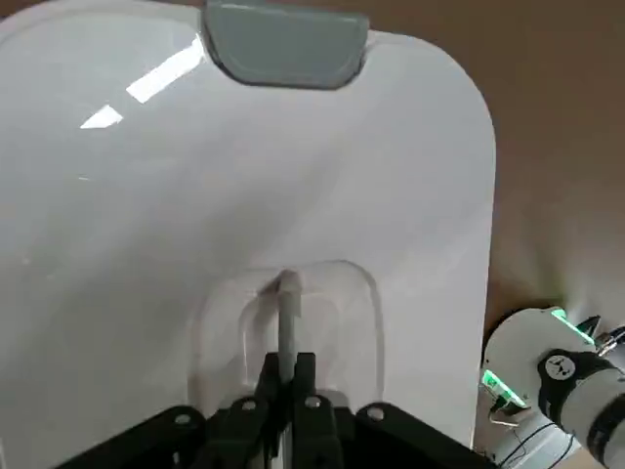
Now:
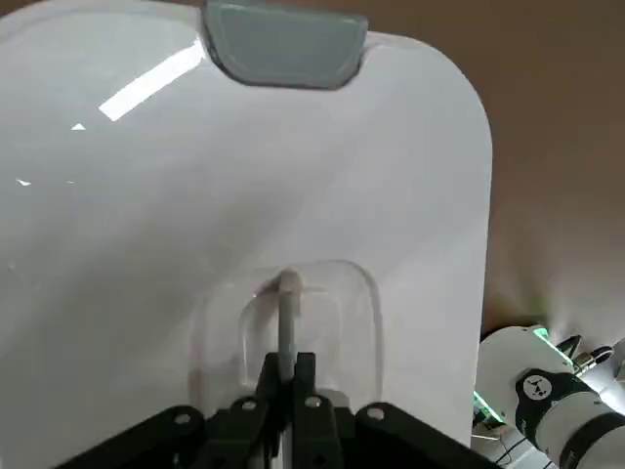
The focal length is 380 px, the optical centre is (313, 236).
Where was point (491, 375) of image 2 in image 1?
[511, 361]
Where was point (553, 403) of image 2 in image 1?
[578, 382]
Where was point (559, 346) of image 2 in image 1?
[578, 326]
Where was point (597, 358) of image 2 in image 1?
[617, 338]
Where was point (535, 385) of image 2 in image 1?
[558, 365]
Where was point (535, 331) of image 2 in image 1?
[553, 313]
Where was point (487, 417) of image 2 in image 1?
[508, 402]
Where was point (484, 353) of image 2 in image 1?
[503, 336]
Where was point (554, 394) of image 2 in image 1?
[578, 373]
